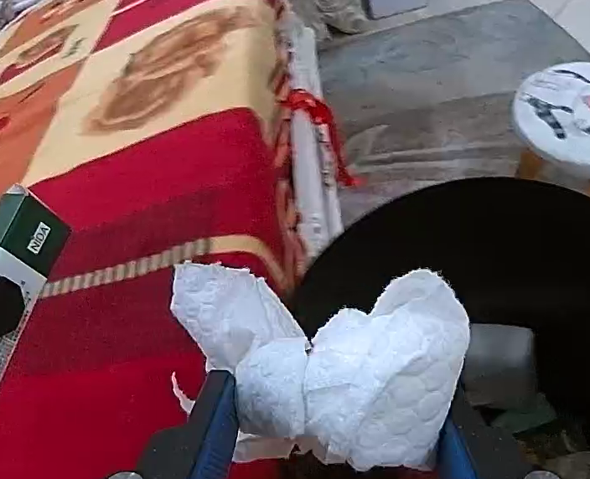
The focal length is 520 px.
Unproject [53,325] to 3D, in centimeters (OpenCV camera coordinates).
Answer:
(-14.9, 5.2, 29.1)

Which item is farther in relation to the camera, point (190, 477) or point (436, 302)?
point (436, 302)

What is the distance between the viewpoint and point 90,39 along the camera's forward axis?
25.30 inches

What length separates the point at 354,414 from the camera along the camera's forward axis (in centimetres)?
9.5

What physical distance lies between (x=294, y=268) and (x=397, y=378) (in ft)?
0.76

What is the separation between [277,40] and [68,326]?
1.229ft

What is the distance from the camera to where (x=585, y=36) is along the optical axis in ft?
3.60

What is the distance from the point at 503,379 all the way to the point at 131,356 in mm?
255

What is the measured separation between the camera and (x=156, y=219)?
320mm

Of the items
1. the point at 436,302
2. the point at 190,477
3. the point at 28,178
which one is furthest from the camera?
the point at 28,178

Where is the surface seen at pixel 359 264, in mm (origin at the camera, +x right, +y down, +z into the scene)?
(36, 14, 288)

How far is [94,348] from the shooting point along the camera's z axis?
0.879 feet

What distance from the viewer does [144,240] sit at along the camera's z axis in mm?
310

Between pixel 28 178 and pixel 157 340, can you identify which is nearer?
pixel 157 340

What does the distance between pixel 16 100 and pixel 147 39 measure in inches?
8.47

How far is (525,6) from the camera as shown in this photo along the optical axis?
1.26m

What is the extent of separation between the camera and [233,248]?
0.929ft

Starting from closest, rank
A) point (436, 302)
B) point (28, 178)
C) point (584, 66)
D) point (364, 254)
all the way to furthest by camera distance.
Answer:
point (436, 302) → point (364, 254) → point (28, 178) → point (584, 66)

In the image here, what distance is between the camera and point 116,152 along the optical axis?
15.60 inches

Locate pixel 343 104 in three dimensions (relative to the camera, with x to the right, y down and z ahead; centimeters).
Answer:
(11.1, -31.9, 118.9)

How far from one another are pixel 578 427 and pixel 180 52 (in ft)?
1.61

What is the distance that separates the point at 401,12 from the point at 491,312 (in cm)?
131.6
